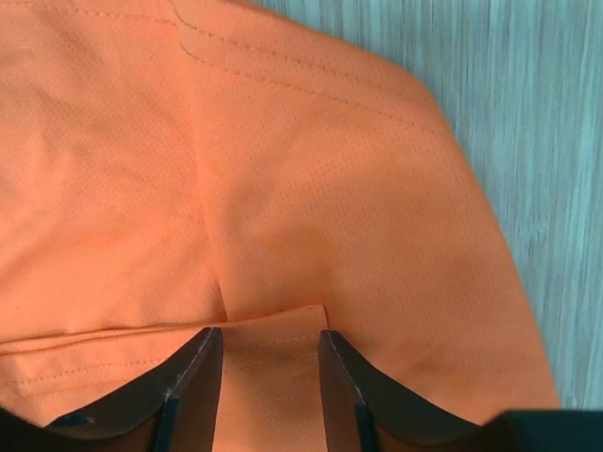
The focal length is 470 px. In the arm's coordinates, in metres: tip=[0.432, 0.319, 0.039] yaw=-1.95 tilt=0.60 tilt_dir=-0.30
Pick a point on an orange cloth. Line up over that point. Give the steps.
Orange cloth: at (127, 174)
Where the gripper would land: (269, 330)
Error right in the image ≈ -0.048 m
Error up in the image ≈ 0.051 m
Image right, in the arm's axes = (cos(yaw), sin(yaw)) = (cos(-1.95), sin(-1.95)) = (-0.370, -0.929)
Image up, in the arm's axes = (-sin(yaw), cos(yaw)) = (0.929, -0.370)
Move = error right × image right + error up × image up = -0.048 × (-0.370, -0.929) + 0.051 × (0.929, -0.370) = (0.065, 0.026) m
Goal = tip + move = (0.432, 0.319) + (0.065, 0.026) = (0.497, 0.345) m
Length of the move = √(0.065² + 0.026²) = 0.070 m
Lined up to begin with (within 0.02 m)? 0.070 ≥ 0.02, so no
